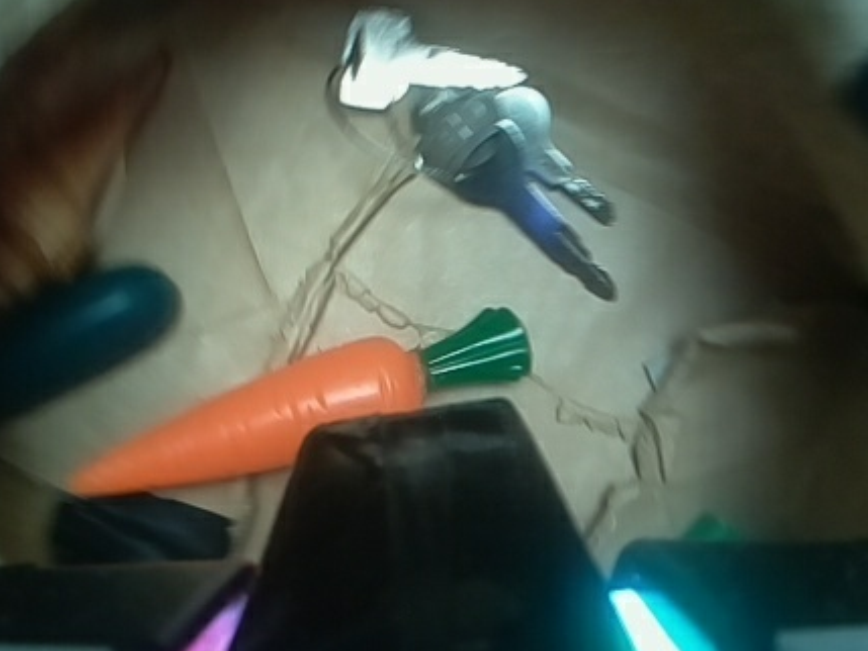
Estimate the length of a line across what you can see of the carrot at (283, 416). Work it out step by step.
True size ≈ 13.7 cm
Endpoints: (82, 493), (523, 326)
Size in pixels = sqrt((523 - 82)^2 + (493 - 326)^2) = 472 px
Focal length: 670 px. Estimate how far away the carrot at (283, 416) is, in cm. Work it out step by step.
Depth = focal length * true size / size in pixels = 670 * 13.7 / 472 = 19.4 cm
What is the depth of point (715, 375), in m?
0.197
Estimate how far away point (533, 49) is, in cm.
19.0
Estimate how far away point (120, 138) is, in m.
0.190
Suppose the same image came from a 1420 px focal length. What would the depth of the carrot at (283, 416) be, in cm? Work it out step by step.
Depth = focal length * true size / size in pixels = 1420 * 13.7 / 472 = 41.2 cm
